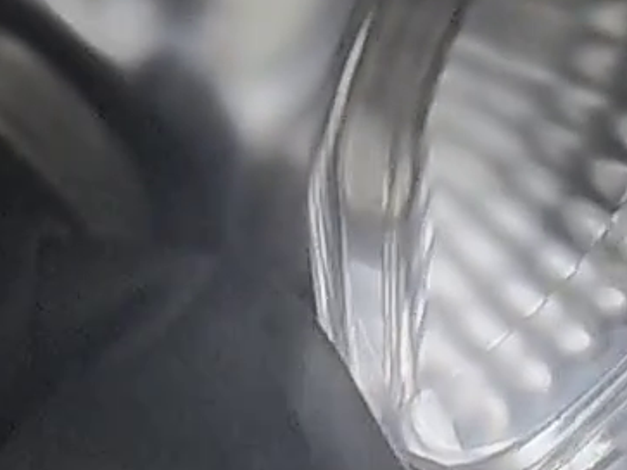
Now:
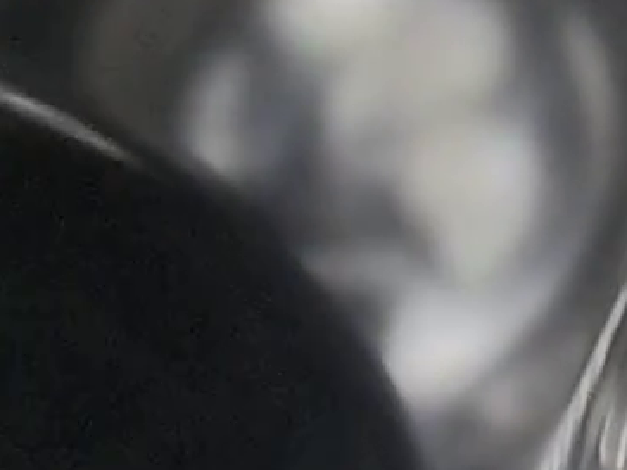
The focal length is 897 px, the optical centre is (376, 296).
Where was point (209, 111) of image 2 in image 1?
out of view
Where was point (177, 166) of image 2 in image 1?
out of view
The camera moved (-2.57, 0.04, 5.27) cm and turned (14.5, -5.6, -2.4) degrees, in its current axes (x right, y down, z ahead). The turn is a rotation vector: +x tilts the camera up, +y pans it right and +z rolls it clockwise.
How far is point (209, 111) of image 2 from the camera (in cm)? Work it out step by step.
In image 1: out of view, so can't triangulate
Depth by eye ≈ 15.2 cm
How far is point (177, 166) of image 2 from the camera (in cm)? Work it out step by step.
In image 1: out of view, so can't triangulate
Depth by eye ≈ 15.4 cm
